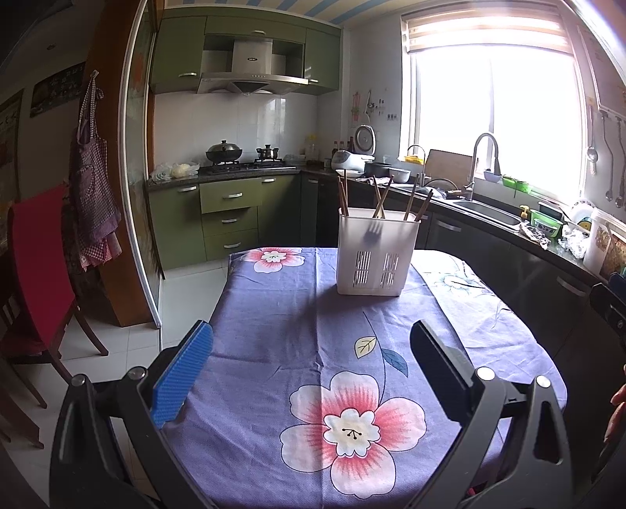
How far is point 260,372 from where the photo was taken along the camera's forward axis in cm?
29.5

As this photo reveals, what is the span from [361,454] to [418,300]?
33.6 cm

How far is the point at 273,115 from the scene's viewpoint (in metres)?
2.203

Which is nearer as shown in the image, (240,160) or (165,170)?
(165,170)

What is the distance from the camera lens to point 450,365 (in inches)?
2.94

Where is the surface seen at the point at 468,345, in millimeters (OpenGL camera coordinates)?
(267, -151, -325)

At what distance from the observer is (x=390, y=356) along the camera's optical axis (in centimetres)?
32.4

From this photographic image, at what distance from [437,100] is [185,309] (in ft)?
8.079

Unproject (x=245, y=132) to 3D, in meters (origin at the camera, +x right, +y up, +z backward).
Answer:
(-0.657, 1.253, -2.137)

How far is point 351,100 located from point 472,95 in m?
1.238

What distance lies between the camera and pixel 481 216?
84.2 cm

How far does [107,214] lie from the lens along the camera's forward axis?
88.4cm

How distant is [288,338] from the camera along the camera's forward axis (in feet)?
1.179

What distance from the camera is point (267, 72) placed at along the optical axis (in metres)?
1.709

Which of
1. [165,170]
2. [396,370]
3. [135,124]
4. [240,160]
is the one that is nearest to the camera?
[396,370]

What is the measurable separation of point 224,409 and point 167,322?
4.669 ft

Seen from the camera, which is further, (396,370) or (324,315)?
(324,315)
